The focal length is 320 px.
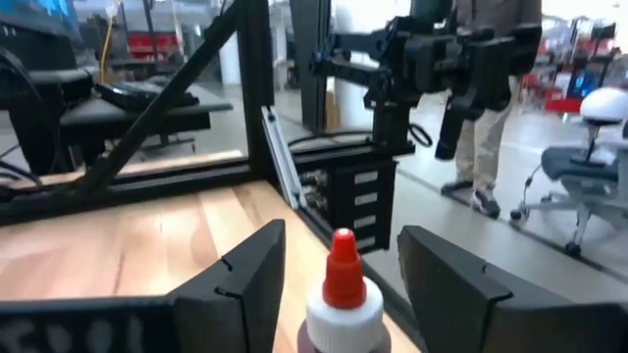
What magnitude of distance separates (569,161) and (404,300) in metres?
1.983

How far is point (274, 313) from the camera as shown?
88 mm

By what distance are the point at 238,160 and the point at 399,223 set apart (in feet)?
5.454

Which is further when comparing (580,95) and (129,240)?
(580,95)

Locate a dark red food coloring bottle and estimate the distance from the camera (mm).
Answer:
[341, 293], 102 mm

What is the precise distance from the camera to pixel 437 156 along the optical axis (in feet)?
1.676

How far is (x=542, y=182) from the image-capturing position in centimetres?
234.6

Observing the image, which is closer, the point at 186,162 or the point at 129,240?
the point at 129,240

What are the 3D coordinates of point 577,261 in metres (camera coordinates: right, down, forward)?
(1.342, 0.422, 1.617)

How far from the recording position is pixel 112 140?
67.3 centimetres

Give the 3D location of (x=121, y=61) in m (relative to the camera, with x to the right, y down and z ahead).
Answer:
(-1.951, -1.179, 3.137)

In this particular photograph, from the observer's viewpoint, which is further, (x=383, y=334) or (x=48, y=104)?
(x=48, y=104)

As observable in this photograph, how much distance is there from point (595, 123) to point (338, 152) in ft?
5.952

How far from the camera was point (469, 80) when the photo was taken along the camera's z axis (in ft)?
1.264

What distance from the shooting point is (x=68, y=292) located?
0.826ft

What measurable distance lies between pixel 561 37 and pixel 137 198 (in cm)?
615.0

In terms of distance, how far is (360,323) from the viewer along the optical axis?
100mm

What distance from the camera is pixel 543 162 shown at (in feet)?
6.112
